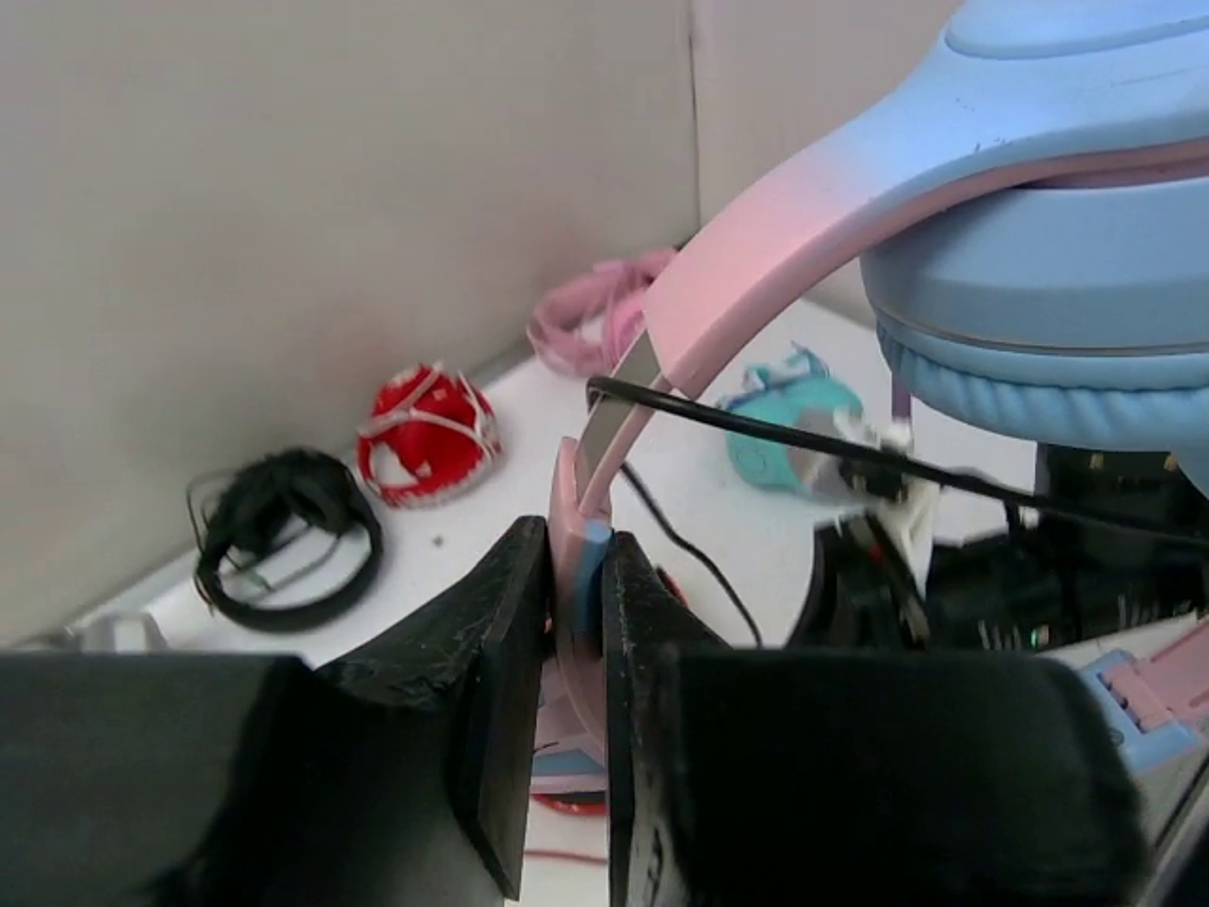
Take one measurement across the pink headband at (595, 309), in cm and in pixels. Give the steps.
True size ~ 15.5 cm
Edges: (552, 369), (632, 259)
Apparent size = sqrt((632 - 552)**2 + (369 - 259)**2) = 136 px
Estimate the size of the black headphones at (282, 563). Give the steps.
True size ~ 17.3 cm
Edges: (248, 627), (339, 459)
Apparent size = sqrt((339 - 248)**2 + (627 - 459)**2) = 191 px
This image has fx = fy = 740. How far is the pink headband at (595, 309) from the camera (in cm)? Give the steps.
Depth = focal length * true size / apparent size = 740 * 15.5 / 136 = 84.3 cm
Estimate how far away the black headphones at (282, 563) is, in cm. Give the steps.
Depth = focal length * true size / apparent size = 740 * 17.3 / 191 = 67.0 cm
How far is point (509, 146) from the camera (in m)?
0.75
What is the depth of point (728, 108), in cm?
85.7
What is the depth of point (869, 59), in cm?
69.2
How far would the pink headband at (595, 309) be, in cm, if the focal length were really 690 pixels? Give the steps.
Depth = focal length * true size / apparent size = 690 * 15.5 / 136 = 78.6 cm
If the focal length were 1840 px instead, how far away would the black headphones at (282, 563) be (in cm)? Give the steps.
Depth = focal length * true size / apparent size = 1840 * 17.3 / 191 = 166.7 cm
